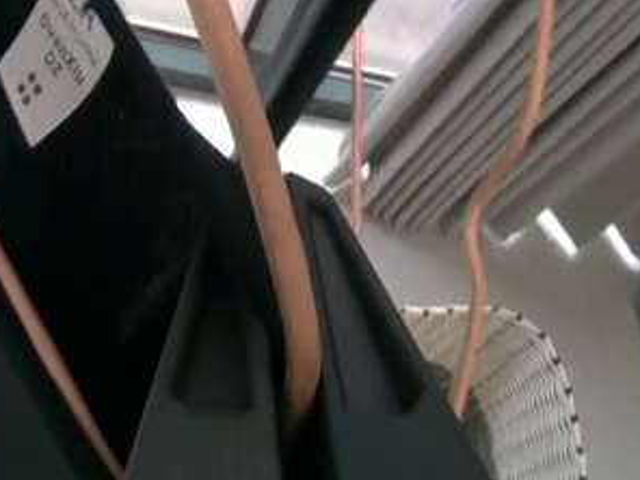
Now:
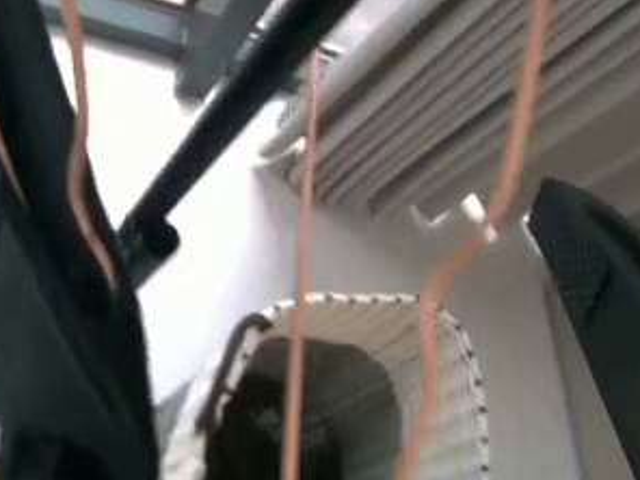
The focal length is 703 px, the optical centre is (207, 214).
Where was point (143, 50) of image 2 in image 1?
[202, 93]
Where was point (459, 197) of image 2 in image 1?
[532, 215]
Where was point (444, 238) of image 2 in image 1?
[520, 256]
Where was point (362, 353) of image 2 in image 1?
[444, 370]
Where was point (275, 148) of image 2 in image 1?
[339, 175]
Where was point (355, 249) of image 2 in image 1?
[428, 272]
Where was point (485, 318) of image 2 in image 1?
[573, 336]
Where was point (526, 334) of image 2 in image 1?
[619, 350]
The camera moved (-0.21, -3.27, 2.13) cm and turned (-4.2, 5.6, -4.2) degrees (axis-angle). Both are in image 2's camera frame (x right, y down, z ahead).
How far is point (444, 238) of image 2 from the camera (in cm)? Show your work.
In image 1: (520, 256)
Lens distortion: small
Without the rotation = (520, 256) rotated by (4.2, -5.6, 4.2) degrees = (438, 223)
Disparity in y = 223 − 238 = -15 px
Pixels from centre = 223 − 214 = 9 px
Depth = (focal length × move down − pixels from centre × move ahead) ÷ disparity = (703 × (-3.27) − 9 × 2.13) ÷ (-15) = (-2298.81 − 19.17) ÷ (-15) = -2317.98 ÷ (-15) = 154.5 cm
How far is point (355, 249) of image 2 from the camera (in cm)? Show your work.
In image 1: (428, 272)
Lens distortion: small
Without the rotation = (428, 272) rotated by (4.2, -5.6, 4.2) degrees = (351, 233)
Disparity in y = 233 − 249 = -16 px
Pixels from centre = 233 − 214 = 19 px
Depth = (focal length × move down − pixels from centre × move ahead) ÷ disparity = (703 × (-3.27) − 19 × 2.13) ÷ (-16) = (-2298.81 − 40.47) ÷ (-16) = -2339.28 ÷ (-16) = 146.2 cm
